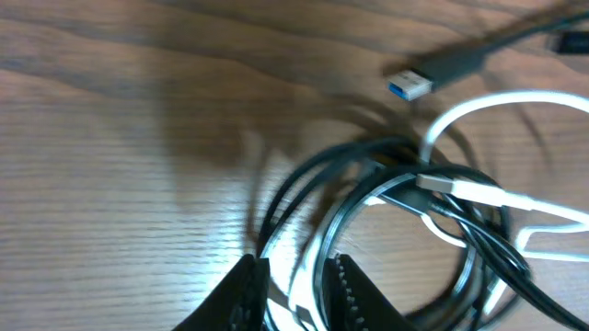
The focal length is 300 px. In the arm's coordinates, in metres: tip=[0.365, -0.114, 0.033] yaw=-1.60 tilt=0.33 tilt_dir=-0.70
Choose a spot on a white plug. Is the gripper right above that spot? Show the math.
White plug: at (460, 188)
Spot straight below the gripper: (276, 224)
Error right in the image ≈ 0.060 m
Error up in the image ≈ 0.025 m
Image right, in the arm's axes = (cos(yaw), sin(yaw)) = (cos(-1.60), sin(-1.60)) = (-0.029, -1.000)
Image up, in the arm's axes = (-sin(yaw), cos(yaw)) = (1.000, -0.029)
Move = error right × image right + error up × image up = 0.060 × (-0.029, -1.000) + 0.025 × (1.000, -0.029) = (0.023, -0.061) m
Target = tip + move = (0.365, -0.114) + (0.023, -0.061) = (0.388, -0.175) m
Length of the move = √(0.023² + (-0.061)²) = 0.065 m
Lined up (within 0.02 m)? 0.065 ≥ 0.02, so no
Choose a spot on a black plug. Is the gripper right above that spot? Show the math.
Black plug: at (419, 85)
Spot straight below the gripper: (276, 224)
Error right in the image ≈ 0.056 m
Error up in the image ≈ 0.061 m
Image right, in the arm's axes = (cos(yaw), sin(yaw)) = (cos(-1.60), sin(-1.60)) = (-0.029, -1.000)
Image up, in the arm's axes = (-sin(yaw), cos(yaw)) = (1.000, -0.029)
Move = error right × image right + error up × image up = 0.056 × (-0.029, -1.000) + 0.061 × (1.000, -0.029) = (0.059, -0.058) m
Target = tip + move = (0.365, -0.114) + (0.059, -0.058) = (0.424, -0.172) m
Length of the move = √(0.059² + (-0.058)²) = 0.083 m
Lined up (within 0.02 m)? 0.083 ≥ 0.02, so no
